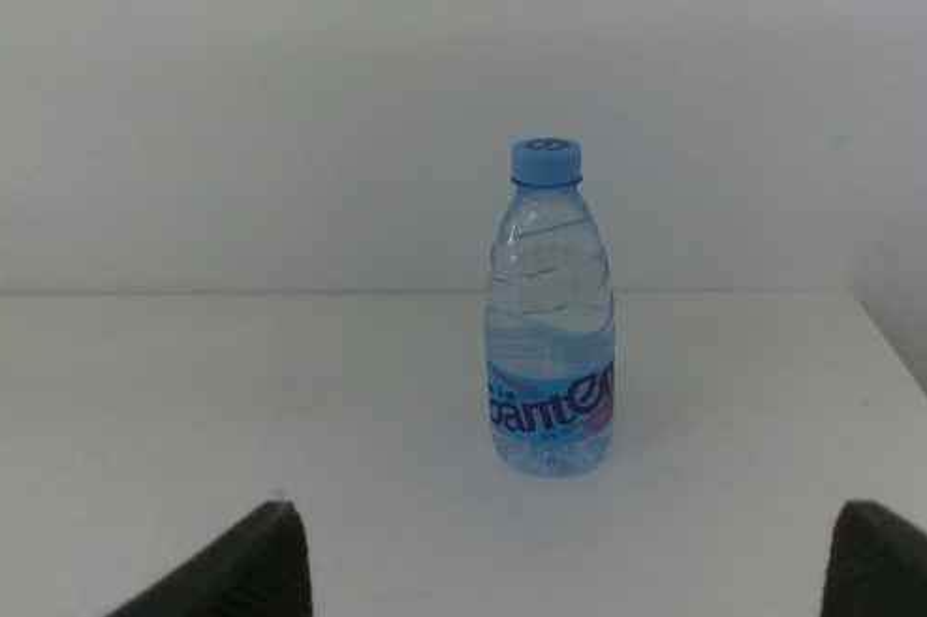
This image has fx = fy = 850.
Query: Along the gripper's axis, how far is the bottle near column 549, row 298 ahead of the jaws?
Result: 28.2 centimeters.
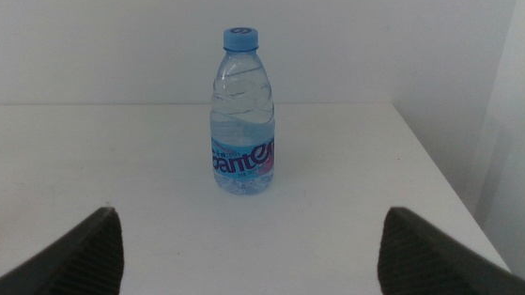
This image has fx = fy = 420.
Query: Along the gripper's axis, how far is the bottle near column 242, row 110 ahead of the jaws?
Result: 28.3 centimeters.
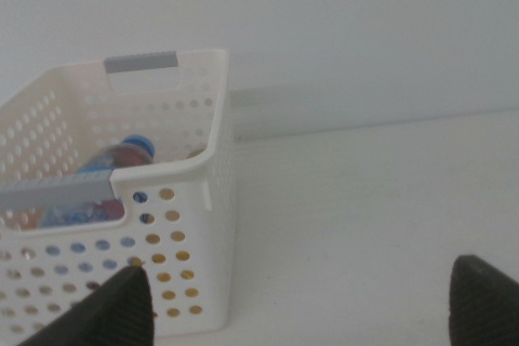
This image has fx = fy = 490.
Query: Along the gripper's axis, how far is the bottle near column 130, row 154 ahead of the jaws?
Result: 28.6 centimeters.
